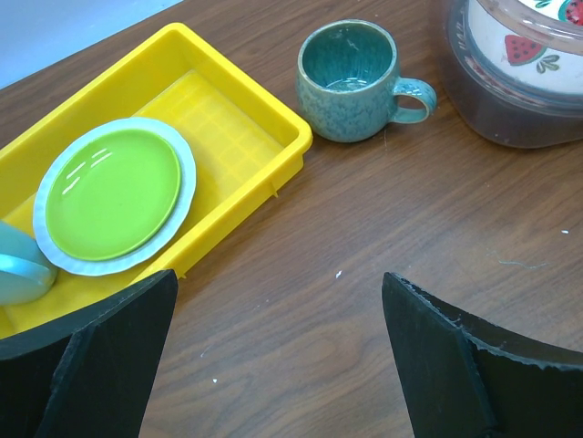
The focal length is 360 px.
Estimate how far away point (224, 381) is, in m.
0.322
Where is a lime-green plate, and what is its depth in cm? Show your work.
Position in the image: (114, 193)
Edges: (60, 248), (166, 141)
Size in pixels = √((166 - 60)² + (248 - 141)²) = 151 px
Real size ≈ 14.9 cm
Depth = focal length · real size / size in pixels = 360 · 14.9 / 151 = 35.5 cm
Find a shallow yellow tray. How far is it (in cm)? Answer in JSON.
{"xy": [250, 141], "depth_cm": 41.0}
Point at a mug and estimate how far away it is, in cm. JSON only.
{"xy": [349, 82], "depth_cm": 41.0}
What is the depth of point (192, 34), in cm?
40.4
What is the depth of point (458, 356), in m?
0.080
